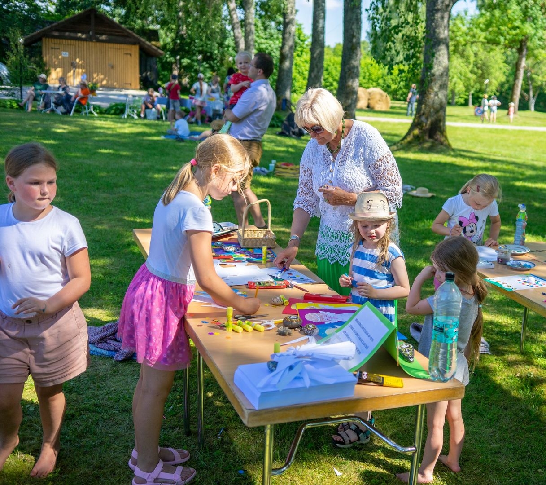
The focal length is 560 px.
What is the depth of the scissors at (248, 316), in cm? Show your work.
Edge pixels: (233, 317), (267, 316)
True size across the view ≈ 15.8 cm
Apparent size = √((267 − 233)² + (317 − 316)²) = 34 px
Distance = focal length × true size ÷ apparent size = 560 × 15.8 ÷ 34 = 260.2 cm
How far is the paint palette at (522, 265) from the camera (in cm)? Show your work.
Edge pixels: (506, 263), (535, 266)
True size across the view ≈ 19.7 cm
Apparent size = √((535 − 506)² + (266 − 263)²) = 29 px
Distance = focal length × true size ÷ apparent size = 560 × 19.7 ÷ 29 = 380.4 cm
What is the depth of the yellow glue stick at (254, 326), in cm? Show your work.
Edge pixels: (244, 322), (264, 329)
True size across the view ≈ 9.3 cm
Apparent size = √((264 − 244)² + (329 − 322)²) = 21 px
Distance = focal length × true size ÷ apparent size = 560 × 9.3 ÷ 21 = 248.0 cm
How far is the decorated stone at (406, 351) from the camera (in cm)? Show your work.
Edge pixels: (399, 341), (412, 362)
True size across the view ≈ 9.5 cm
Apparent size = √((412 − 399)² + (362 − 341)²) = 25 px
Distance = focal length × true size ÷ apparent size = 560 × 9.5 ÷ 25 = 212.8 cm
